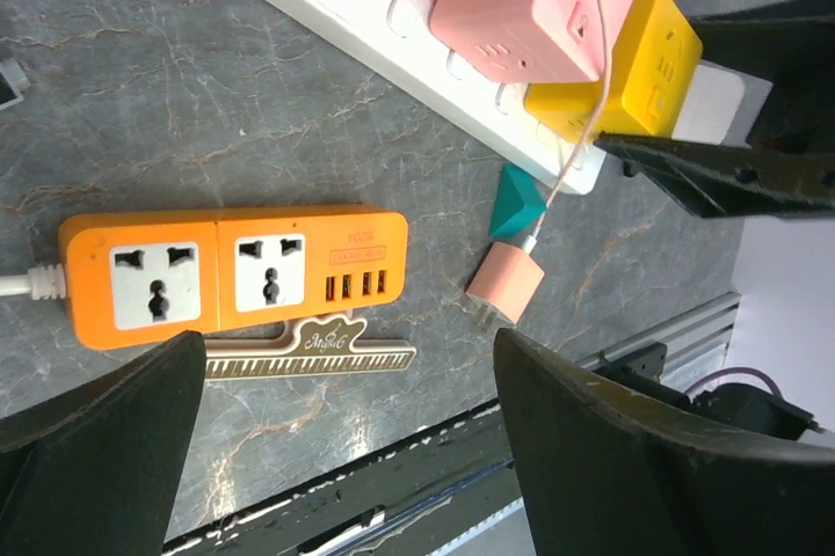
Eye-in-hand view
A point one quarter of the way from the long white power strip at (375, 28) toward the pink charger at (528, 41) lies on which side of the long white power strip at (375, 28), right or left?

Right.

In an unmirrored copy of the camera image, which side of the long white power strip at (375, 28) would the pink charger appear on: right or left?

Right.

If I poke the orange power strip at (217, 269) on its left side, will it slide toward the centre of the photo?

Yes.

